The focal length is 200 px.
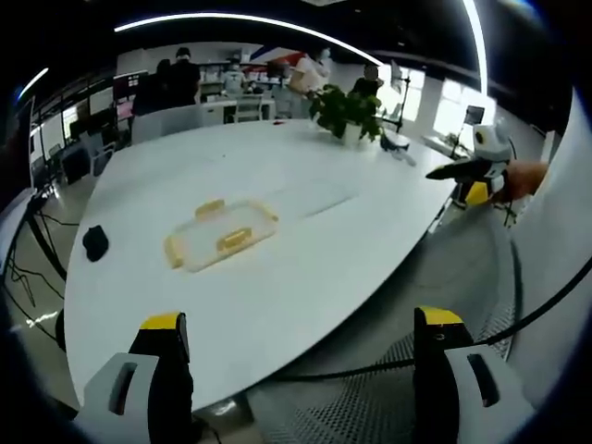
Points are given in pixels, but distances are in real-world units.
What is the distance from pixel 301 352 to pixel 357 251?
19.8 centimetres

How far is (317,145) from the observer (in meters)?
0.81

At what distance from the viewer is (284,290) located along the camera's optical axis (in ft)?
0.83

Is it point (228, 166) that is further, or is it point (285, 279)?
point (228, 166)

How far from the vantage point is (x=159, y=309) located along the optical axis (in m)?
0.19

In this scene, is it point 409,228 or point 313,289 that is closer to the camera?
point 313,289

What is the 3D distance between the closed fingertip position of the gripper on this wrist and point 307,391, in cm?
12.0

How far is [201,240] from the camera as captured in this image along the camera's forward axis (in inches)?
11.88

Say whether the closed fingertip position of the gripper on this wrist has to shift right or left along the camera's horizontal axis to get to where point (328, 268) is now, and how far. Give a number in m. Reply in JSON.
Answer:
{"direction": "right", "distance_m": 0.045}

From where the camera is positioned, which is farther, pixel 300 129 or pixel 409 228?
pixel 300 129

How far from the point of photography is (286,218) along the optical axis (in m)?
0.38

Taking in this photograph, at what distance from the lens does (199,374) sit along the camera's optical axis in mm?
145

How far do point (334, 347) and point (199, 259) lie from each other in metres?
0.23

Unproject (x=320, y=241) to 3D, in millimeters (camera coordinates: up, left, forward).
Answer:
(-32, -33, 337)

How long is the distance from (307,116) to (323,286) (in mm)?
1601

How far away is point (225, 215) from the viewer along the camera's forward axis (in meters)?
0.36

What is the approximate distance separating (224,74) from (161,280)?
4583mm

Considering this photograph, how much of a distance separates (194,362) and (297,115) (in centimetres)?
183.4

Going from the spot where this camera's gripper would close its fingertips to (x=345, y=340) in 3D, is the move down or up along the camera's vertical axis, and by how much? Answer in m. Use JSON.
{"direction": "down", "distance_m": 0.094}

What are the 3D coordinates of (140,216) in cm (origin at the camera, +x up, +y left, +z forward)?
(1.4, 34.7, 31.9)

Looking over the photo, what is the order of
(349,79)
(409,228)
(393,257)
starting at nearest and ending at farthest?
(393,257), (409,228), (349,79)

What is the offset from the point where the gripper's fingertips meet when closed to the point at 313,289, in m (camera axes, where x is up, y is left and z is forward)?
(-0.040, -0.019, 0.136)

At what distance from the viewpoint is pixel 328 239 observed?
346mm

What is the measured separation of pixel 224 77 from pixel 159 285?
4.60 m

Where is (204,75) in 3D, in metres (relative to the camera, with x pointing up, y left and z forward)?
(3.407, 2.212, 3.150)

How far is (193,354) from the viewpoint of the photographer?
0.16m

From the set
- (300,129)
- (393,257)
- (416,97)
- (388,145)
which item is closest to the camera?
(393,257)
